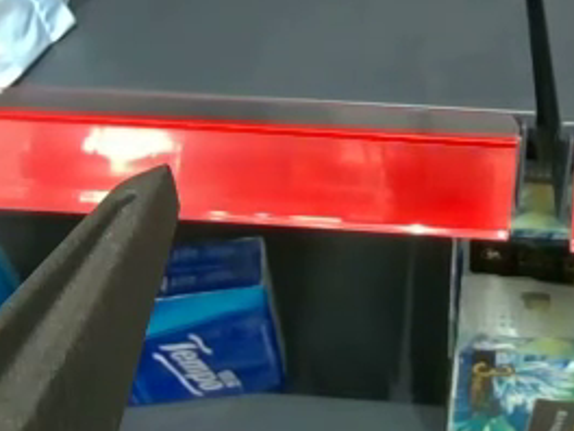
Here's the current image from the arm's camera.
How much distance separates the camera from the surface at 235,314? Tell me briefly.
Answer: Around 55.5 centimetres.
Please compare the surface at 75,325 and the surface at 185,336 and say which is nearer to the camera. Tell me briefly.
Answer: The nearer one is the surface at 75,325.
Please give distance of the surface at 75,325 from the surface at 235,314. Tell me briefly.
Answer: Somewhere around 46.6 centimetres.
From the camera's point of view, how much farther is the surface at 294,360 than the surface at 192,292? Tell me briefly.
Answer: by 11.4 centimetres
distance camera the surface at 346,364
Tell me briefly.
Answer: Close to 64.4 centimetres.
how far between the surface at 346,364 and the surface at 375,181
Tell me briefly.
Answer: approx 43.0 centimetres
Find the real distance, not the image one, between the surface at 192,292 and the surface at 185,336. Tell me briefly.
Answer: About 4.5 centimetres.
